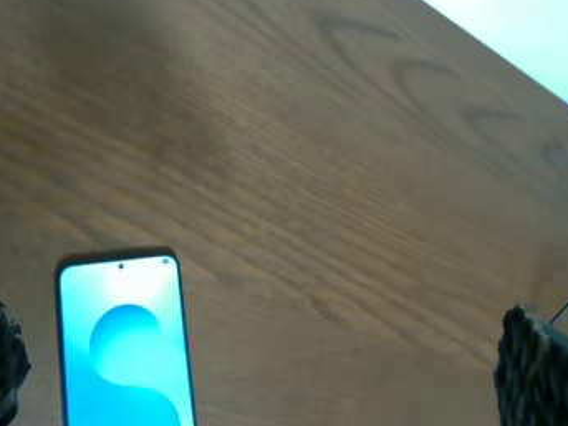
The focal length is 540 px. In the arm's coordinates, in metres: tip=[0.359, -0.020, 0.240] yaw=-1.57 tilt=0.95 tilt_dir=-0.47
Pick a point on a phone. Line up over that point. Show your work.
Phone: pixel (125, 353)
Where the gripper would land: (19, 350)
Gap right in the picture: about 0.056 m
Gap up in the picture: about -0.001 m
Picture right, in the arm's axes = (cos(yaw), sin(yaw)) = (cos(-1.57), sin(-1.57)) = (0.001, -1.000)
Picture up, in the arm's axes = (-sin(yaw), cos(yaw)) = (1.000, 0.001)
Move = gap right * picture right + gap up * picture up = 0.056 * (0.001, -1.000) + (-0.001) * (1.000, 0.001) = (-0.001, -0.056) m
New position = tip + move = (0.359, -0.020) + (-0.001, -0.056) = (0.358, -0.076) m
Length of the move = sqrt((-0.001)^2 + (-0.056)^2) = 0.056 m
Already lined up (within 0.02 m)? 0.056 >= 0.02, so no
